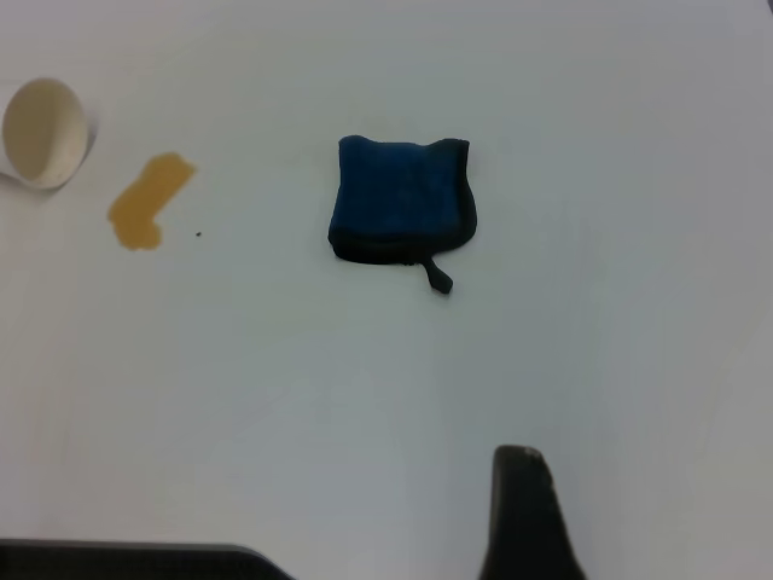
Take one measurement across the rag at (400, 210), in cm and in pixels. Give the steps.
True size ≈ 11.4 cm
Opposite edges: (335, 203), (476, 219)
Apparent size = √((476 − 335)² + (219 − 203)²) = 142 px
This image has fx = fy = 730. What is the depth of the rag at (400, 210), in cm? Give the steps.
Depth = focal length × true size / apparent size = 730 × 11.4 / 142 = 58.6 cm
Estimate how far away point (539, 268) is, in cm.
56.2
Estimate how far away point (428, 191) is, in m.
0.597
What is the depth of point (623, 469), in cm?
47.4
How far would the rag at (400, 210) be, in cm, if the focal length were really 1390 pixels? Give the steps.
Depth = focal length × true size / apparent size = 1390 × 11.4 / 142 = 111.6 cm
